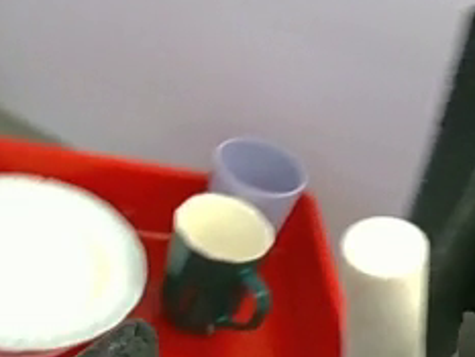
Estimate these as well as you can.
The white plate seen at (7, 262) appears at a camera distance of 67.6 centimetres.
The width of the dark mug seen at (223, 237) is 8.0 centimetres.
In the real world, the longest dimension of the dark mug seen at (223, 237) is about 12.1 centimetres.
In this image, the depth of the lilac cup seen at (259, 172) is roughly 77.7 centimetres.
